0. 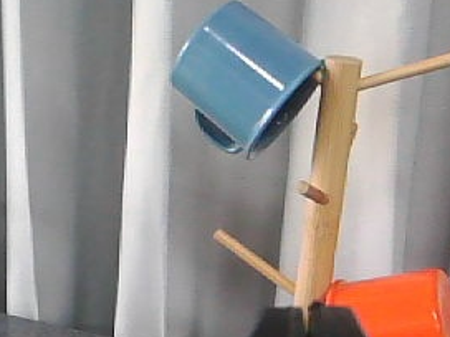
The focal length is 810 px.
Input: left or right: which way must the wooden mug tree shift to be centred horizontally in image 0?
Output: left
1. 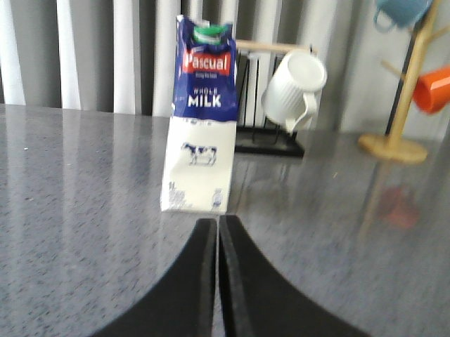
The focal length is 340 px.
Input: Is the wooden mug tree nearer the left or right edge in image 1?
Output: right
